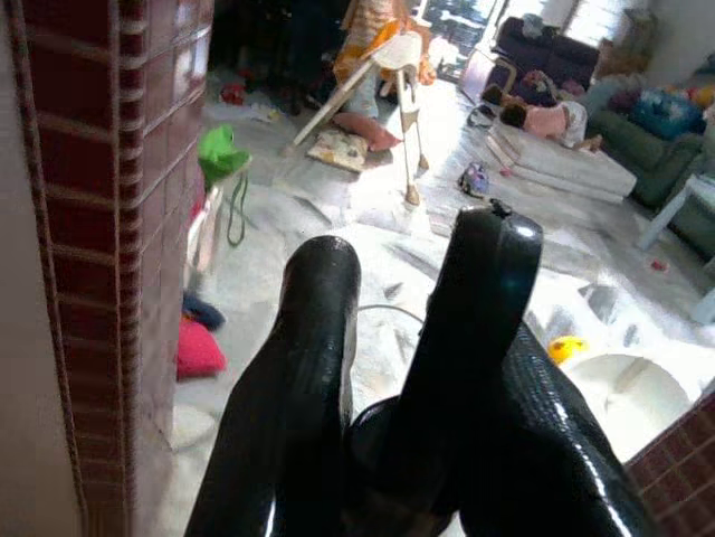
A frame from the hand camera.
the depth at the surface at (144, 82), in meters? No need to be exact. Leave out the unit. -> 0.28
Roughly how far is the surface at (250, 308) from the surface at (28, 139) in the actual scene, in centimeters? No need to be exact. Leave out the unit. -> 94
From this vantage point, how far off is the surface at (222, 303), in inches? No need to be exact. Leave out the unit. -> 47
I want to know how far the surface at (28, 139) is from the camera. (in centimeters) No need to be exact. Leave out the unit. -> 29
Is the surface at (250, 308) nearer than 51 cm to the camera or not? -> no
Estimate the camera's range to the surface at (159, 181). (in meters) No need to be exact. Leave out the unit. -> 0.36
